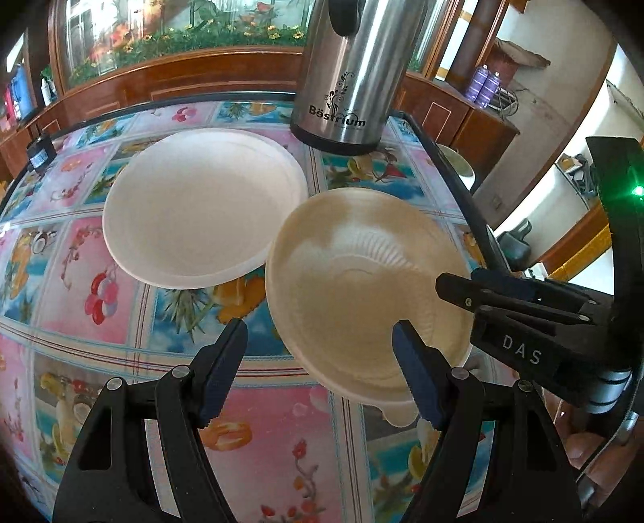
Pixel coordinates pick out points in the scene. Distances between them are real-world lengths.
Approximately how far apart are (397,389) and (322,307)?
7.4 centimetres

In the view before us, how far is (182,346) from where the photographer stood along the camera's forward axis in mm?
144

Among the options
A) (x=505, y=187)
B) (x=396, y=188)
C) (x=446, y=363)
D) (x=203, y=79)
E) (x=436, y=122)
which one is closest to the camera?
(x=446, y=363)

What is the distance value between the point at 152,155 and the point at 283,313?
16.9cm

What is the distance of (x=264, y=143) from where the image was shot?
18.4cm

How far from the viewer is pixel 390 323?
6.88 inches

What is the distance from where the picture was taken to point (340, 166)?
0.271 meters

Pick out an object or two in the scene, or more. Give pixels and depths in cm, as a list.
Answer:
- white plate (201,209): 19.2 cm
- cream ribbed bowl (362,290): 18.3 cm
- tall steel thermos (346,77): 20.2 cm

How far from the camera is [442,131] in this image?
98.1 centimetres

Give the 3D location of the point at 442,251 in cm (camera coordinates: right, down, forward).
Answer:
(9.4, -0.9, 17.1)

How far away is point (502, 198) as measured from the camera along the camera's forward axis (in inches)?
43.50

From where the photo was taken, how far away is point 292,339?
0.364 ft

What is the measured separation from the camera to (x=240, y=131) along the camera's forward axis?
18.5cm

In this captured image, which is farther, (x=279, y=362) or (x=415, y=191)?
(x=415, y=191)

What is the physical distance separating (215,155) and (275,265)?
0.130 meters

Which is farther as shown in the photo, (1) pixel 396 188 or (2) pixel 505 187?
(2) pixel 505 187

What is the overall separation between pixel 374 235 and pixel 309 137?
16.6 centimetres

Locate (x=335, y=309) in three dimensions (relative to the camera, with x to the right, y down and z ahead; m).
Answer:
(0.011, 0.032, 0.168)
